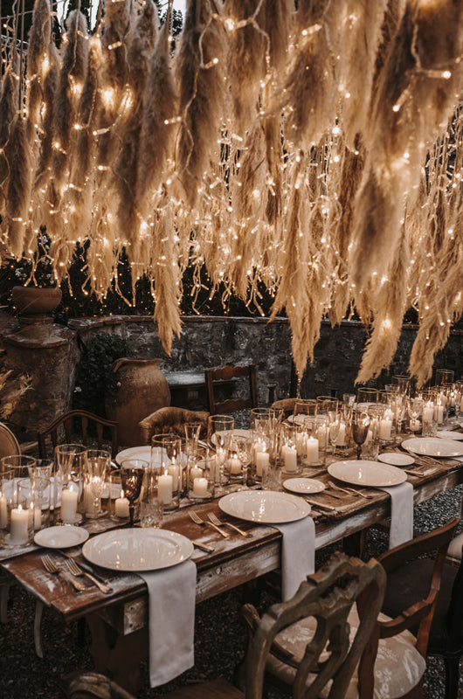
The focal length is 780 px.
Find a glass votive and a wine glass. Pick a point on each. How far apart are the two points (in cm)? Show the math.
Glass votive: pixel (95, 481), depth ≈ 237.8 cm
Wine glass: pixel (131, 484), depth ≈ 233.0 cm
Difference in the image plane ≈ 11.6 cm
Depth difference = 237.8 − 233.0 = 4.8 cm
Straight-line distance = √(difference in the image plane² + depth difference²) = √(11.6² + 4.8²) = 12.6 cm
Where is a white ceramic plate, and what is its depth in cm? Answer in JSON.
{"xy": [137, 549], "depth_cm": 217.7}
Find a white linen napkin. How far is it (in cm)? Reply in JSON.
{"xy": [171, 620], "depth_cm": 204.7}
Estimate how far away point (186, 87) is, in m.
1.399
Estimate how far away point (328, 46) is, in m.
1.356
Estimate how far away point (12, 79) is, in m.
1.810
